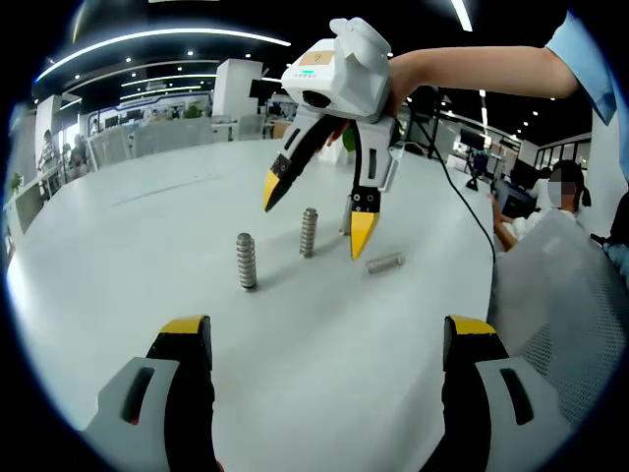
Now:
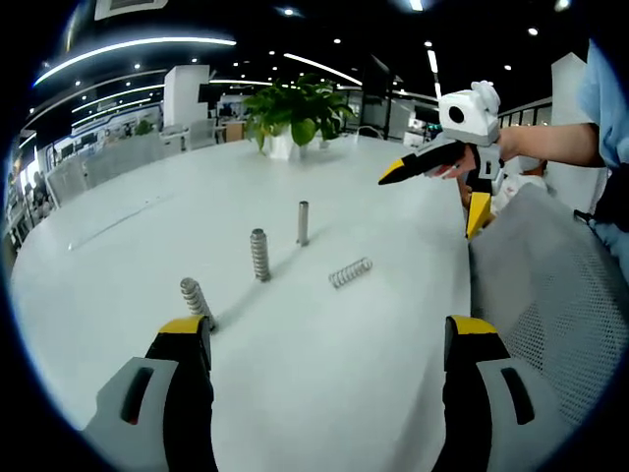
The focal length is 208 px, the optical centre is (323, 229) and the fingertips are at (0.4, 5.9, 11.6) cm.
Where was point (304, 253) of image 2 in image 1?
[345, 241]
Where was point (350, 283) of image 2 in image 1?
[383, 272]
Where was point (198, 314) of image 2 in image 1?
[243, 269]
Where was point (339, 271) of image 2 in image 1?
[375, 260]
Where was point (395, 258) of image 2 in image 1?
[426, 259]
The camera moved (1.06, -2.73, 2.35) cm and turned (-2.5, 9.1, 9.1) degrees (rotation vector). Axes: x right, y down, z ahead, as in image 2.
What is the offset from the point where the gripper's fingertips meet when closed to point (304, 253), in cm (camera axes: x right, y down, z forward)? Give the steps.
In image 1: (345, 241)
Lens distortion: small
Corrected for the turn = (345, 241) rotated by (2.5, -9.1, -9.1) degrees = (313, 231)
Parallax in y = 231 - 253 = -22 px
Pixels from centre = 231 - 229 = 2 px
Depth = (focal length * move down - pixels from centre * move ahead) / parallax = (208 * (-2.73) - 2 * 2.35) / (-22) = (-567.84 - 4.7) / (-22) = -572.54 / (-22) = 26.0 cm
Right of the camera = (x - centre x) * depth / focal length = (304 - 323) * 26.0 / 208 = -2.4 cm
Down from the camera = (y - centre y) * depth / focal length = (253 - 229) * 26.0 / 208 = 3.0 cm
From the fingertips = (right, down, depth) - fingertips = (-2.4, 3.0, 26.0) - (0.4, 5.9, 11.6) = (-2.8, -2.9, 14.4) cm
Between the fingers? no
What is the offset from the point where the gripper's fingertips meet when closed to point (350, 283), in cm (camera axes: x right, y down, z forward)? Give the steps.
In image 1: (383, 272)
Lens distortion: small
Corrected for the turn = (383, 272) rotated by (2.5, -9.1, -9.1) degrees = (353, 254)
Parallax in y = 254 - 283 = -29 px
Pixels from centre = 254 - 229 = 25 px
Depth = (focal length * move down - pixels from centre * move ahead) / parallax = (208 * (-2.73) - 25 * 2.35) / (-29) = (-567.84 - 58.75) / (-29) = -626.59 / (-29) = 21.6 cm
Right of the camera ≈ 2.9 cm
Down from the camera ≈ 5.8 cm
From the fingertips = (right, down, depth) - fingertips = (2.9, 5.8, 21.6) - (0.4, 5.9, 11.6) = (2.5, -0.1, 10.0) cm
Between the fingers? no
